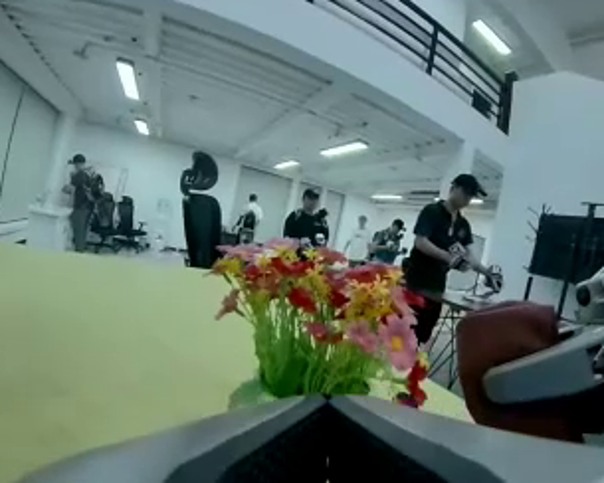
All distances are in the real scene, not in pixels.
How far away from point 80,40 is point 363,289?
4421 millimetres

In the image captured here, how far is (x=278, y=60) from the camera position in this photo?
2.85m

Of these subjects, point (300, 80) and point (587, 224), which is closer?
point (587, 224)

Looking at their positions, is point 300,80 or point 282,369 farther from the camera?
point 300,80

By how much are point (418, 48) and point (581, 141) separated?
7.199 feet

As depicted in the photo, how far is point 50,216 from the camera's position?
361.0 centimetres

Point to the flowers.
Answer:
(319, 315)

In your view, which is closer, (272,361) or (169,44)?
(272,361)

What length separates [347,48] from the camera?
2324mm

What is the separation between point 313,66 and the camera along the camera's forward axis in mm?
2504

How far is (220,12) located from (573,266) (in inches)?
151.07

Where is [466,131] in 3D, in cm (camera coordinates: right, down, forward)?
(188.4, -129.7, 306.9)

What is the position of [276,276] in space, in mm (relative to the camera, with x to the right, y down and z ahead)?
(-18, 24, 210)

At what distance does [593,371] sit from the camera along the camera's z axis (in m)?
0.13

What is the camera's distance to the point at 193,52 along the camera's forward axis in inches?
114.92

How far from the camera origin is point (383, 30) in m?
2.63

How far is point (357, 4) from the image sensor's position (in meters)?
2.51

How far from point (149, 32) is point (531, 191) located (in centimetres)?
452.7
